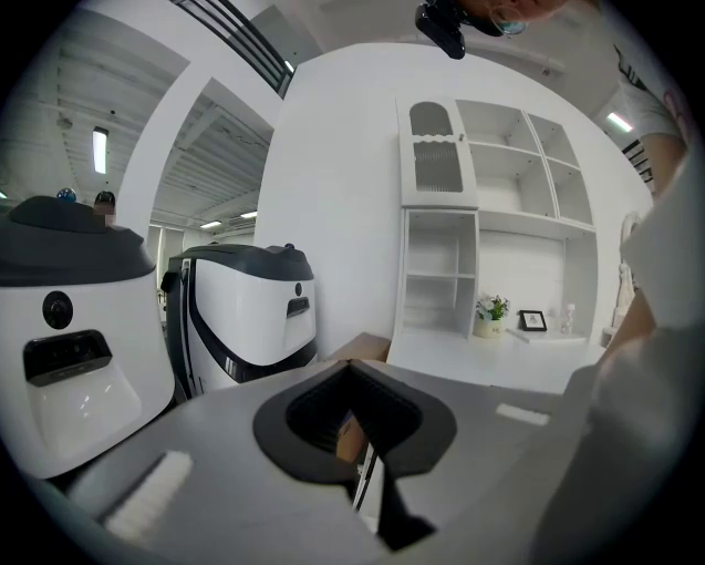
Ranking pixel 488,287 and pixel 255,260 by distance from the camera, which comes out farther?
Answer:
pixel 488,287
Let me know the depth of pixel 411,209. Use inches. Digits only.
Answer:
24
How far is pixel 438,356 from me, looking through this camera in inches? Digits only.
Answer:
17
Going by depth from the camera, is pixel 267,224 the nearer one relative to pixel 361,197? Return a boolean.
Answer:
false
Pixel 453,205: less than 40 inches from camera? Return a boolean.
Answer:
true
